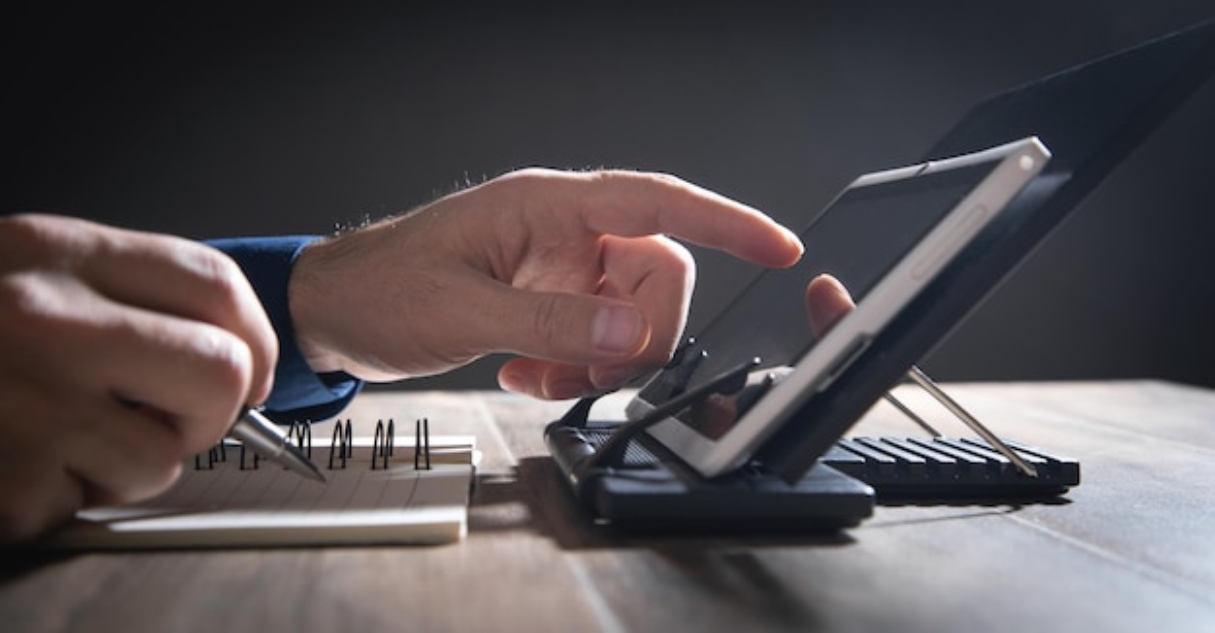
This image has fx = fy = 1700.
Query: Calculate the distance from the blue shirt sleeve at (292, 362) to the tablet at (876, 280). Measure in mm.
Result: Roughly 347 mm
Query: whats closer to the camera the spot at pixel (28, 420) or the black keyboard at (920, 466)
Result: The spot at pixel (28, 420)
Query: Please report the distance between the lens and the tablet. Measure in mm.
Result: Roughly 629 mm
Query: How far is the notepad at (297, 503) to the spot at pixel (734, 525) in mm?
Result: Roughly 170 mm
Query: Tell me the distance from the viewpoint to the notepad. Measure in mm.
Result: Roughly 661 mm
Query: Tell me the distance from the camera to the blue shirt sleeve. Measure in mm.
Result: Roughly 858 mm
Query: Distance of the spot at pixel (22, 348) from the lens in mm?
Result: Roughly 573 mm
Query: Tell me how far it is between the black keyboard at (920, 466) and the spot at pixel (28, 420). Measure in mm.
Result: Roughly 351 mm
